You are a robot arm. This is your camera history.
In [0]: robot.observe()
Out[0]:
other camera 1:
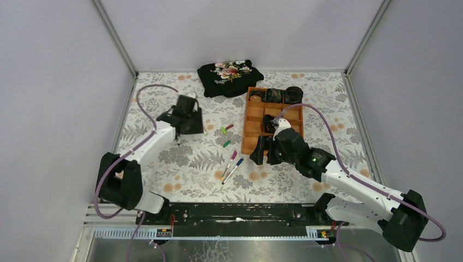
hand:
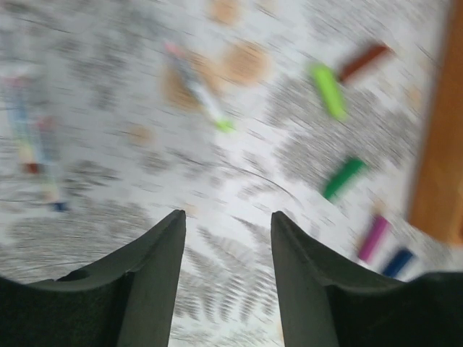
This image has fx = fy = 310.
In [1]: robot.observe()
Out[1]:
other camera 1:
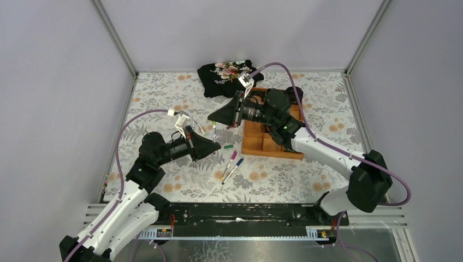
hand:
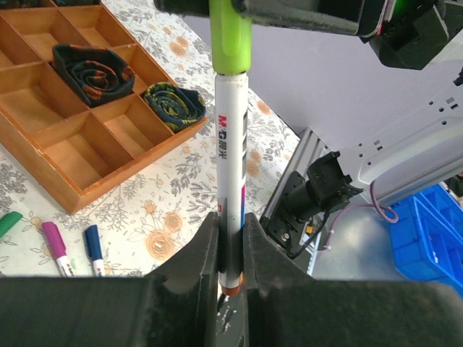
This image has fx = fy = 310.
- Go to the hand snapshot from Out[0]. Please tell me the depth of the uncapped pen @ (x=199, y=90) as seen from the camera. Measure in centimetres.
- 21.4 centimetres.
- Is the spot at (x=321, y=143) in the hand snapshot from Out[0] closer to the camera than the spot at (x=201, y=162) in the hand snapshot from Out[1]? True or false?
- True.
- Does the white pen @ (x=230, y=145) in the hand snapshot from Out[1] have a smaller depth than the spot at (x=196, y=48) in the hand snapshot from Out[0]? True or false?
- True.
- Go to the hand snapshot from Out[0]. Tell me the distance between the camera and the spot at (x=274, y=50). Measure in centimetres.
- 22.3 centimetres.
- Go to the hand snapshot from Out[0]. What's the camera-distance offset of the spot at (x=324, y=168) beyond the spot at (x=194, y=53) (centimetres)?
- 3.5 centimetres.
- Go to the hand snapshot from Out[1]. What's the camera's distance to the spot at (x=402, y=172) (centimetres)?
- 77.9 centimetres.
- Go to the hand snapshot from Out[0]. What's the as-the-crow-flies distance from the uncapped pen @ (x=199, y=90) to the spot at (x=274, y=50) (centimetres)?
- 6.1 centimetres.
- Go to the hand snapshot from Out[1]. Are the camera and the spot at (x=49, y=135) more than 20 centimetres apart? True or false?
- True.
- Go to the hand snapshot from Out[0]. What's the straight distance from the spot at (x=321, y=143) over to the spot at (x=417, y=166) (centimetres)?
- 9.1 centimetres.
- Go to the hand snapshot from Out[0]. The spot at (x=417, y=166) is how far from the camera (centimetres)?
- 26.4 centimetres.
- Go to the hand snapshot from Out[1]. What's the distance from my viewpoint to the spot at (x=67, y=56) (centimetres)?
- 40.1 centimetres.
